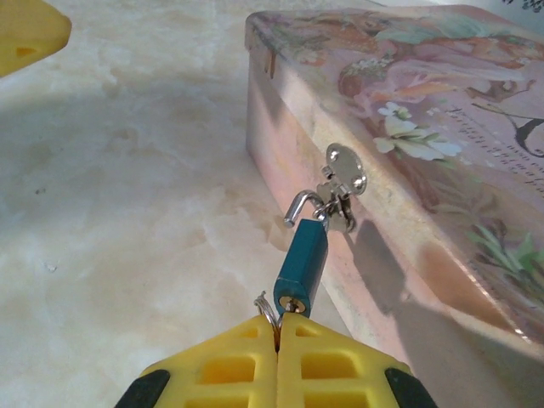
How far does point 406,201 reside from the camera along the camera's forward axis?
0.323 ft

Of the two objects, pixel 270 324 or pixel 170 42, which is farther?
pixel 170 42

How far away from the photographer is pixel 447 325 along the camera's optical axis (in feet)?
0.323

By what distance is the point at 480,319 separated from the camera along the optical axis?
0.083 metres

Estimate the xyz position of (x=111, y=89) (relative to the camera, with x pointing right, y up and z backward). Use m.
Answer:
(-0.133, 0.098, -0.276)

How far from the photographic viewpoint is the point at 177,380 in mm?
61

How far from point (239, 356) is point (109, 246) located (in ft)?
0.431

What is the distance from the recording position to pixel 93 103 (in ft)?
0.853

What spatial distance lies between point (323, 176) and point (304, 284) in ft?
0.215

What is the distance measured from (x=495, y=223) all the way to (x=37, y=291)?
18.7 cm

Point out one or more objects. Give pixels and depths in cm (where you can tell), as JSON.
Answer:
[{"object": "glossy marbled beige tabletop", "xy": [127, 170], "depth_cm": 21.4}, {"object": "flat pink illustrated tin box", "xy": [442, 93], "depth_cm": 14.4}, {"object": "small padlock", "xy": [302, 259], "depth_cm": 9.6}, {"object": "thin wire ring", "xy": [265, 307]}]

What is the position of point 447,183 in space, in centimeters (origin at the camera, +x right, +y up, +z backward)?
(5.5, 0.8, -10.5)

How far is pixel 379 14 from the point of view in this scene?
0.661ft

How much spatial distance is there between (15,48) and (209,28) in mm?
306

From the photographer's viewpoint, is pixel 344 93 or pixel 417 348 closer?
pixel 417 348

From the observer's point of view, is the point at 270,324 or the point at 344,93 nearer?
the point at 270,324

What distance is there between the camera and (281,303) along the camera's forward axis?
3.77 inches

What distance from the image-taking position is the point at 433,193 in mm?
101
